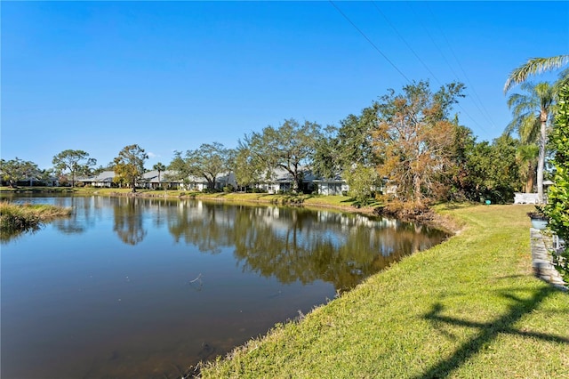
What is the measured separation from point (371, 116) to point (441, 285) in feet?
105

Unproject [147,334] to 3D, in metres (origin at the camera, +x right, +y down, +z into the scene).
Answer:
(-2.72, 2.88, 6.32)

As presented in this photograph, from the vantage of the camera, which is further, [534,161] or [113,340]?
[534,161]

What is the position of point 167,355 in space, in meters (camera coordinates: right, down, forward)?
(-2.05, 2.91, 5.61)

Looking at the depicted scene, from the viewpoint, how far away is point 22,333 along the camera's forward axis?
6.48 meters

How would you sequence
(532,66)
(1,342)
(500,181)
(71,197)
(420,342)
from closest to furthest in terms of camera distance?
(420,342), (1,342), (532,66), (500,181), (71,197)

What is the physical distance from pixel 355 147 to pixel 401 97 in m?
8.49

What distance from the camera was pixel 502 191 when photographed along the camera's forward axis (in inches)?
1241

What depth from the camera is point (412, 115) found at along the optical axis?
29.1 meters

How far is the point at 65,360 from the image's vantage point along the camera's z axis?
5.52 meters

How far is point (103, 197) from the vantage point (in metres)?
54.2

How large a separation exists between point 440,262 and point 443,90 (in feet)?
99.4

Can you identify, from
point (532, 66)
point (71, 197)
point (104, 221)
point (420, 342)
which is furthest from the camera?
point (71, 197)

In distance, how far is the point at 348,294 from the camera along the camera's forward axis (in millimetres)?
7598

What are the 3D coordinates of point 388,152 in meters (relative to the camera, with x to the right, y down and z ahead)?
(8.73, -3.08, 26.67)

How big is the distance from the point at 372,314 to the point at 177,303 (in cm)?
485

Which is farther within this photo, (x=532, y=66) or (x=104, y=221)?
(x=104, y=221)

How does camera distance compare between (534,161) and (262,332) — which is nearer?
(262,332)

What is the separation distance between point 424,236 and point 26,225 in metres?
23.9

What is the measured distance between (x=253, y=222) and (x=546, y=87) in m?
20.5

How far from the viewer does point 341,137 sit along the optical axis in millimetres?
41969

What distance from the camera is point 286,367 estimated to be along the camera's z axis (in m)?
4.25

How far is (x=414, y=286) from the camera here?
7.16 m
